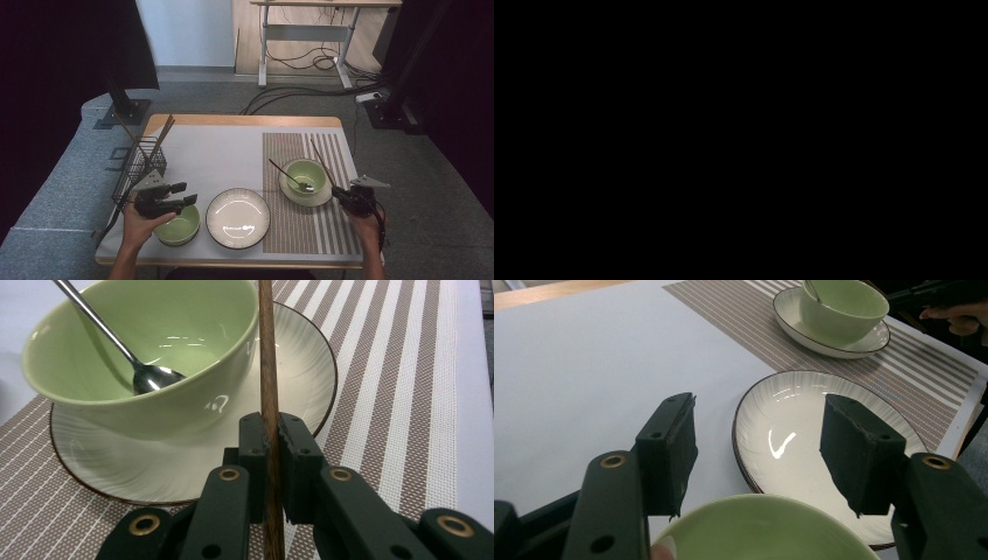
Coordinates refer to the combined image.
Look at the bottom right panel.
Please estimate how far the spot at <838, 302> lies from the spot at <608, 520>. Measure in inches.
17.9
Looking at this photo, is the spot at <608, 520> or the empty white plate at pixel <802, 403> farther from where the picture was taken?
empty white plate at pixel <802, 403>
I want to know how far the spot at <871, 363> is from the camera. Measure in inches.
15.6
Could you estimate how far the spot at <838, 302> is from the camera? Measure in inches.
16.5
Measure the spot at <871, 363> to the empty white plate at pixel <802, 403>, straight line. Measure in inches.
6.8
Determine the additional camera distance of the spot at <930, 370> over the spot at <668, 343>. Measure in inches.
2.5
